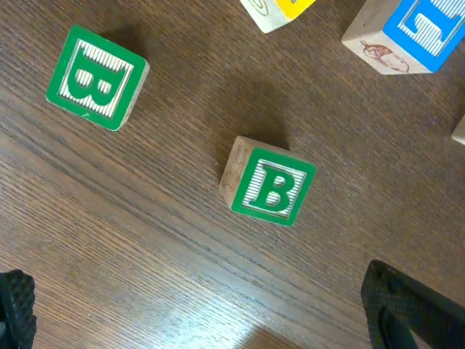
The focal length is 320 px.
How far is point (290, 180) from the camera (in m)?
0.136
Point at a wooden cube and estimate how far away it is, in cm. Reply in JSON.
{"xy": [272, 14], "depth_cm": 12.7}
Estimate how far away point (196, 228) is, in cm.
17.1
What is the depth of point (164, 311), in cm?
18.5
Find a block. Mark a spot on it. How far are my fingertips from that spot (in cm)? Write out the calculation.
Where the fingertips would meet: at (185, 286), depth ≈ 9.5 cm
Block: at (101, 72), depth ≈ 12.0 cm
Ahead = object depth − fingertip depth = 12.0 − 9.5 = 2.5 cm
Right of the fingertips ≈ -3.2 cm
Down from the fingertips ≈ -7.3 cm
Straight-line distance = √(ahead² + right² + down²) = √(2.5² + (-3.2)² + (-7.3)²) = 8.4 cm
